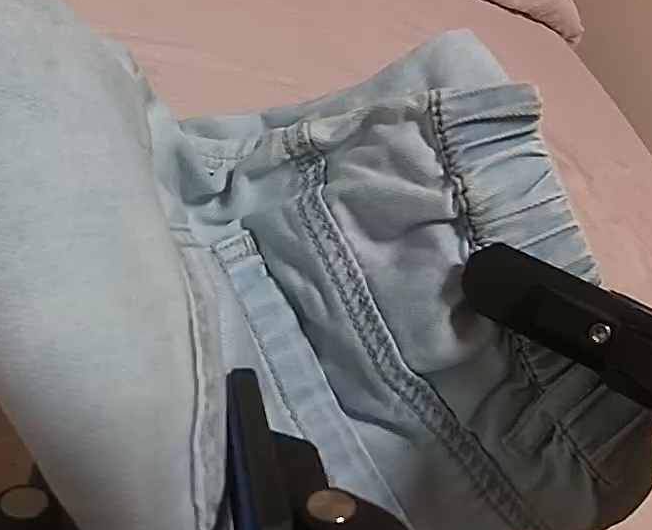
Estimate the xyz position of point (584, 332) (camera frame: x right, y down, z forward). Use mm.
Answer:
(59, 15, 128)

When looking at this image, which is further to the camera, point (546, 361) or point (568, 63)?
point (568, 63)

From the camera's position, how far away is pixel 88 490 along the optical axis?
74mm

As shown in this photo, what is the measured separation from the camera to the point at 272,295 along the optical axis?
15.9 centimetres

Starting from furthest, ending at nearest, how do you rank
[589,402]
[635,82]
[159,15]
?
[635,82] → [159,15] → [589,402]

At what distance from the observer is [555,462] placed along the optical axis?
0.143 metres

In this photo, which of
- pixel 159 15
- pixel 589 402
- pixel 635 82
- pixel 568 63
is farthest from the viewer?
pixel 635 82

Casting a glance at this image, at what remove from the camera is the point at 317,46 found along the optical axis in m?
0.396

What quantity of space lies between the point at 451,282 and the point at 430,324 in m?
0.012

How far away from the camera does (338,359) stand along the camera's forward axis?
158 millimetres

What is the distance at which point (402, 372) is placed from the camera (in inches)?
6.10

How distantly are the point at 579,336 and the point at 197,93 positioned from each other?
0.747 ft

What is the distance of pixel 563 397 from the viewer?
14.5 cm

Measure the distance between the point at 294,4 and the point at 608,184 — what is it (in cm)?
38.5

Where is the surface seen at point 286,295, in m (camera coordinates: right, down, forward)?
(-0.010, 0.008, 0.160)

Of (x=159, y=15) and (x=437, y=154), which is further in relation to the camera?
(x=159, y=15)

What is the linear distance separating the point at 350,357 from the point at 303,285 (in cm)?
2.3

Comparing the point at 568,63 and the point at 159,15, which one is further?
the point at 568,63

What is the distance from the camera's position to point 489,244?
0.532 ft

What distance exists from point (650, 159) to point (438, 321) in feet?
2.530

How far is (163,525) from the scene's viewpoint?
0.256 ft

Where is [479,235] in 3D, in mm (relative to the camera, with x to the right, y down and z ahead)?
(43, -8, 164)

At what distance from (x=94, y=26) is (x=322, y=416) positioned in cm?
23.3
